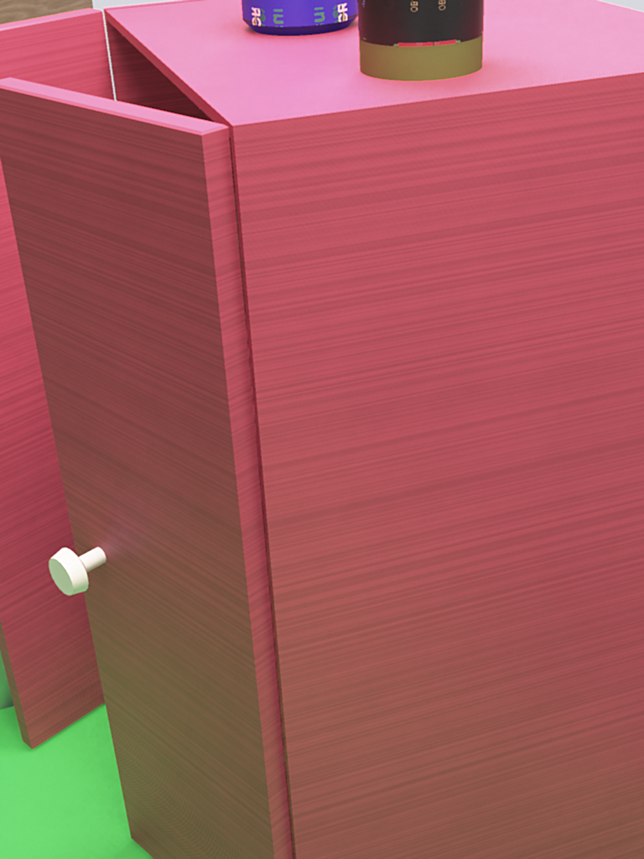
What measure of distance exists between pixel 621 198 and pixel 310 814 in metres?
0.381

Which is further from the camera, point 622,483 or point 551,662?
point 551,662

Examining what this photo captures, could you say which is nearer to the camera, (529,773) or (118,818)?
(529,773)

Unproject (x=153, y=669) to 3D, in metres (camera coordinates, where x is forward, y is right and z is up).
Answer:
(0.663, -0.101, -0.144)

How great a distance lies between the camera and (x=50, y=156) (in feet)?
1.717

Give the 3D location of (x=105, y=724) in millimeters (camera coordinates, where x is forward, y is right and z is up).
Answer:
(908, -177, -241)

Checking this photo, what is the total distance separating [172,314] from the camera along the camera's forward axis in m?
0.502

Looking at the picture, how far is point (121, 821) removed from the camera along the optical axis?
32.29 inches

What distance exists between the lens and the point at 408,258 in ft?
1.624

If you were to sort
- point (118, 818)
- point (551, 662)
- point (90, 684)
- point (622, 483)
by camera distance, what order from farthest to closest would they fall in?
point (90, 684) → point (118, 818) → point (551, 662) → point (622, 483)

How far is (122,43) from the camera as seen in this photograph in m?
0.730

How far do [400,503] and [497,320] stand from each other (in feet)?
0.341

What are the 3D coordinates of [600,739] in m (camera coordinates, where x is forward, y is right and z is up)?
(0.694, 0.175, -0.194)

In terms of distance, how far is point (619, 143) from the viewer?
50.2 cm

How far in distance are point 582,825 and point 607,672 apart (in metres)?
0.130

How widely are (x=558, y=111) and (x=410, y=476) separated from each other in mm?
185

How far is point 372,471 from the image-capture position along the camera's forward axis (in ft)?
1.780

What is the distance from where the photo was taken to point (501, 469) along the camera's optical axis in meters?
0.568

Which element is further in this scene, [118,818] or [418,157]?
[118,818]

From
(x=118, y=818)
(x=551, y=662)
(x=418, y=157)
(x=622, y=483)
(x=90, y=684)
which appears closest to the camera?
(x=418, y=157)

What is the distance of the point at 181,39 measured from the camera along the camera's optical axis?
61.5 centimetres

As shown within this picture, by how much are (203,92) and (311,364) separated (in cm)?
13.1

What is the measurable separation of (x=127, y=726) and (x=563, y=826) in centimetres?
29.2
